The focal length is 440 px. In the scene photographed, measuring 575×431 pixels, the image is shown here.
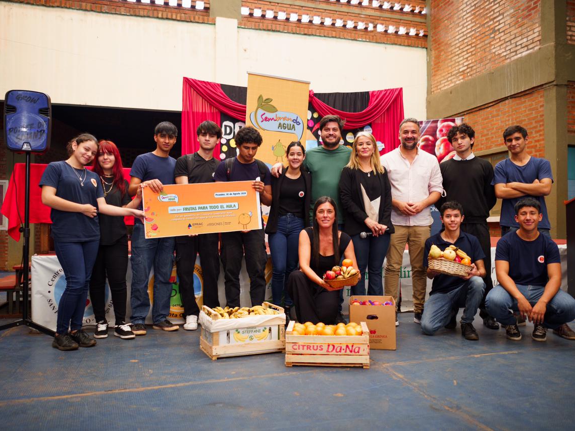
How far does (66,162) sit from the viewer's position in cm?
355

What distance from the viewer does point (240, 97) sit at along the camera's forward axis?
7.98 meters

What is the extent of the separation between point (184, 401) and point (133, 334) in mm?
1614

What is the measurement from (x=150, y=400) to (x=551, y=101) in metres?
7.70

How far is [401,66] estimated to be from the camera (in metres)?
10.0

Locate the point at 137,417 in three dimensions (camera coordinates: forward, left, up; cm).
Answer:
(224, 76, -102)

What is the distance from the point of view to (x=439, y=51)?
9.90 m

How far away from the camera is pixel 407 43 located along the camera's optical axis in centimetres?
1010

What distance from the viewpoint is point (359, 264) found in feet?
13.3

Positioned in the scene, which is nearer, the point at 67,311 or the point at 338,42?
the point at 67,311

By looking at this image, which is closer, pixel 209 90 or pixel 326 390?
pixel 326 390

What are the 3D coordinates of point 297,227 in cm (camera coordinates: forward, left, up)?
(408, -9, -11)

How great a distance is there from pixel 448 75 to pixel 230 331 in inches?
332

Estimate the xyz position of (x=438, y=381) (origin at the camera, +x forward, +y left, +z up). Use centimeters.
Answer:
(275, -94, -104)

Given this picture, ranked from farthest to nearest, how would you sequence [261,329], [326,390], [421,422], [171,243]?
[171,243]
[261,329]
[326,390]
[421,422]

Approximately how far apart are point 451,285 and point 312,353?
163 centimetres

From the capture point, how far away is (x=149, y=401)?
96.1 inches

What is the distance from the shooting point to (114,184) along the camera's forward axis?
155 inches

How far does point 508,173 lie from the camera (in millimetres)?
4235

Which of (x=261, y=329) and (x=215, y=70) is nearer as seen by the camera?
(x=261, y=329)

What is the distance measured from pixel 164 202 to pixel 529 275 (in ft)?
10.6

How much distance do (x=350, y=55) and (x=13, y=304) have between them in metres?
7.83

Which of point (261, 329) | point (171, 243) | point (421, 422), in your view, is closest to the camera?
point (421, 422)
